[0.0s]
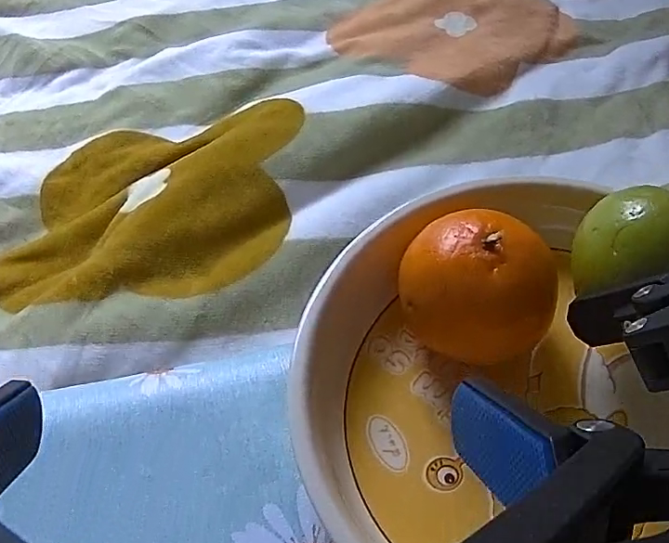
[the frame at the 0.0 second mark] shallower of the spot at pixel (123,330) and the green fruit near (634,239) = the green fruit near (634,239)
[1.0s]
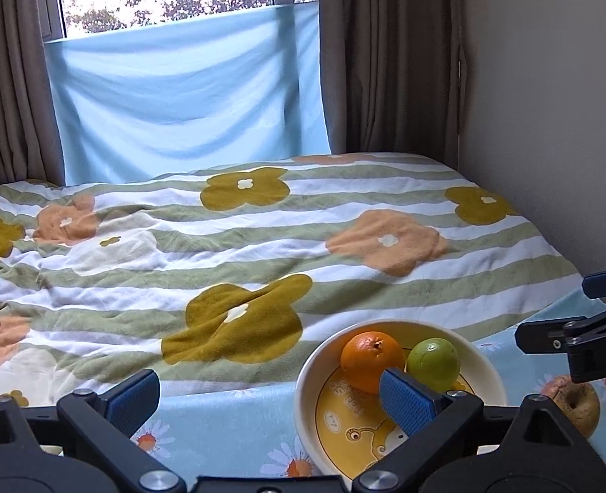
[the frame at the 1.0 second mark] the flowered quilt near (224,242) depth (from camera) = 35.2 inches
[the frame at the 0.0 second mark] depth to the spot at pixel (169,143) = 25.1 inches
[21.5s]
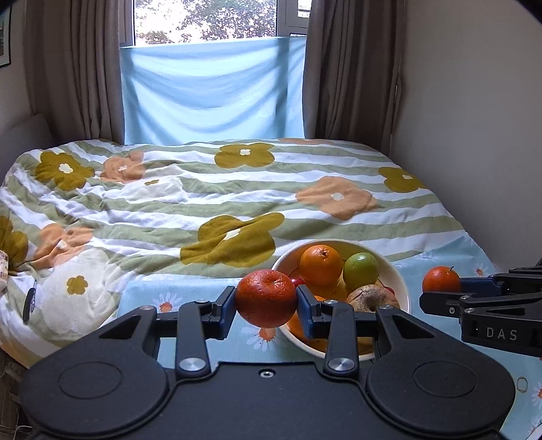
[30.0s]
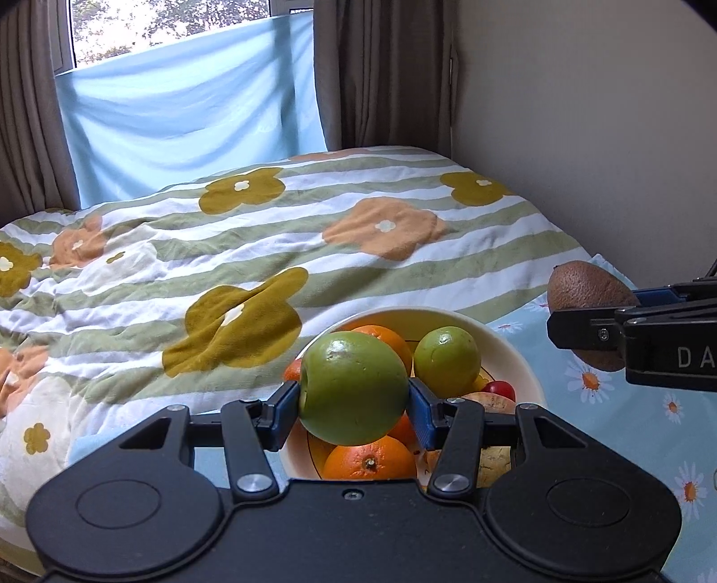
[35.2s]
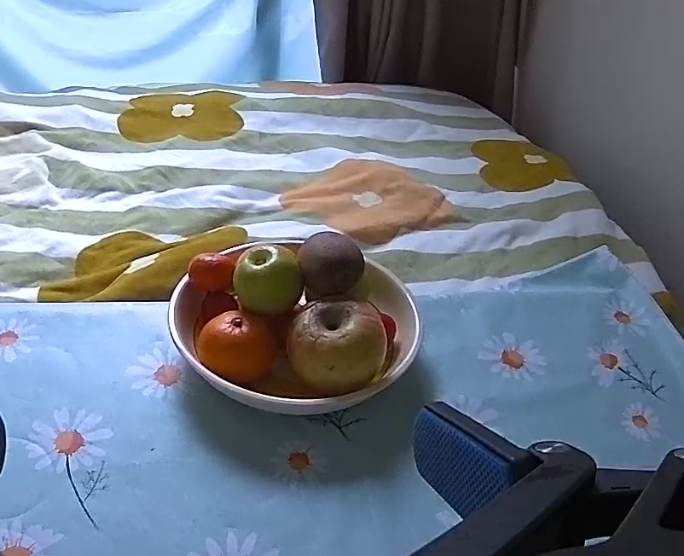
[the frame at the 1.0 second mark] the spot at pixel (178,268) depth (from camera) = 32.5 inches
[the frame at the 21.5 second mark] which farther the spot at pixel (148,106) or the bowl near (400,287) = the spot at pixel (148,106)
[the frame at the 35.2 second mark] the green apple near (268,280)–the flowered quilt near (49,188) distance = 29.2 inches
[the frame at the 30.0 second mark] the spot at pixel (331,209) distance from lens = 33.0 inches
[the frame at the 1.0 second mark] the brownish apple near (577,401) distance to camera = 9.9 inches
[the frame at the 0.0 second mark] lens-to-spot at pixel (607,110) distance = 25.8 inches
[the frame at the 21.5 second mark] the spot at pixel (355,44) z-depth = 40.8 inches
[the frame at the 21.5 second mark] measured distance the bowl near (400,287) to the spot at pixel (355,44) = 53.8 inches
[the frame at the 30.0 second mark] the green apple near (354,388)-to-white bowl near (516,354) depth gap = 4.9 inches
